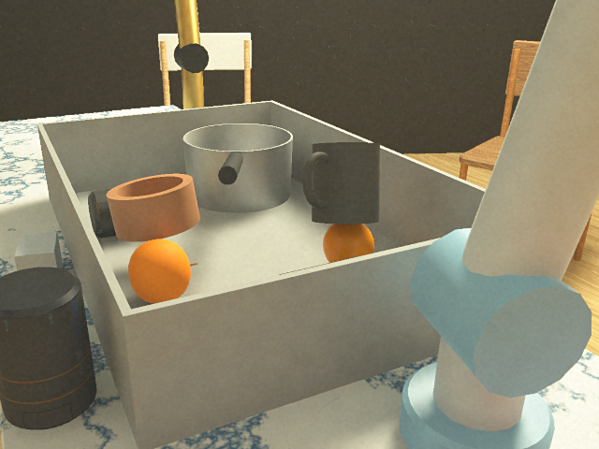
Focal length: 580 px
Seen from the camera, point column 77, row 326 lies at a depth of 17.0 inches.
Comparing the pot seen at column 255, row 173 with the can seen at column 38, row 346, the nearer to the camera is the can.
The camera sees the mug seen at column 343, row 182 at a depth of 24.1 inches.
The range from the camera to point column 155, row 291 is 22.8 inches.
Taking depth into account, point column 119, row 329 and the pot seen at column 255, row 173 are 18.0 inches apart.
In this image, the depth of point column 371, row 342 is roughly 19.7 inches.
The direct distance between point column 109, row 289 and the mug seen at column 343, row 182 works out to 11.2 inches.
